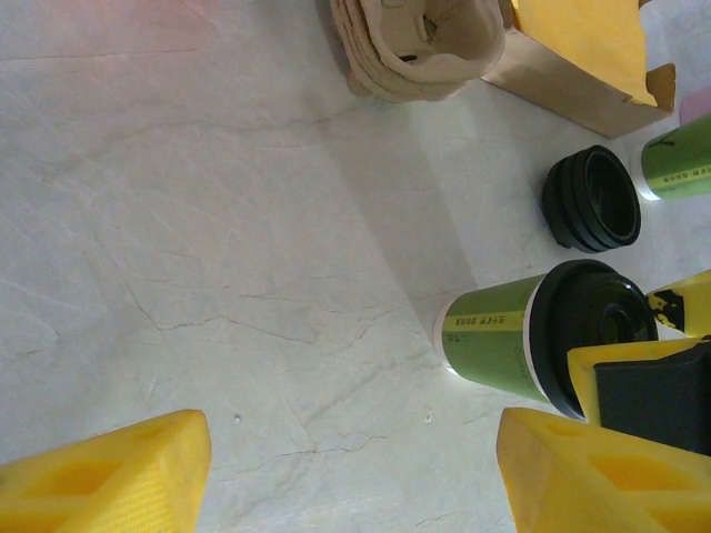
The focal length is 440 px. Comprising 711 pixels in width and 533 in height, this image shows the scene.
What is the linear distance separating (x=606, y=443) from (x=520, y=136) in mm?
368

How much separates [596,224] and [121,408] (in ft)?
1.164

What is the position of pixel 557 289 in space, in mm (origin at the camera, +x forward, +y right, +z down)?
(230, 110, 11)

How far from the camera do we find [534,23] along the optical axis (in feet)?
1.161

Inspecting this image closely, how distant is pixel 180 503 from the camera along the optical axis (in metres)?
0.079

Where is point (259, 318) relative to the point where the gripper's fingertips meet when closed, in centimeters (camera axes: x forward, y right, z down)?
(17.5, -5.6, -0.4)

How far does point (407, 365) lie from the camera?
310 mm

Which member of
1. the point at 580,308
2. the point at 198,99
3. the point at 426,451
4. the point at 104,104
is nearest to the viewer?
the point at 580,308

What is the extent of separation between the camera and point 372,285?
0.305m

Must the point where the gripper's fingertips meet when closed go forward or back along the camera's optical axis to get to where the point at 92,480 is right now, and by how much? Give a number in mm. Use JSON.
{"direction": "back", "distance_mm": 22}

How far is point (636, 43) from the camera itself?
1.373ft

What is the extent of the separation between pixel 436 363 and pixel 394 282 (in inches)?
2.68

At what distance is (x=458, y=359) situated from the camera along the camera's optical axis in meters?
0.297

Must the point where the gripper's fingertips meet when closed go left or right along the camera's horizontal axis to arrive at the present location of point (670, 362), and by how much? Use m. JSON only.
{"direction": "right", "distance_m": 0.113}

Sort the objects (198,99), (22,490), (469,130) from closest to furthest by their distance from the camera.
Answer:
(22,490) → (198,99) → (469,130)

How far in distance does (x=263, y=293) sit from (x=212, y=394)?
0.216ft

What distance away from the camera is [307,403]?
274 mm

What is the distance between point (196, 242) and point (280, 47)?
0.485ft

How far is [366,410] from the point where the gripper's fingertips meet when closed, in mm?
208

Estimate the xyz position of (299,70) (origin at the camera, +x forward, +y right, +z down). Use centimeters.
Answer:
(29.9, -3.4, -13.6)

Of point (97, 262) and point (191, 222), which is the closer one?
point (97, 262)

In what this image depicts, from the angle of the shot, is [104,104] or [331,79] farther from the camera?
[331,79]

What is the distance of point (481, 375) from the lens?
0.277 m

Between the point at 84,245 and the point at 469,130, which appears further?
the point at 469,130

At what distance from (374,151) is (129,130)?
0.161 m

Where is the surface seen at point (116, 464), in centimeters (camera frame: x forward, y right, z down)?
(6.9, -3.7, 3.1)

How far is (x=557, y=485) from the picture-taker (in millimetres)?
69
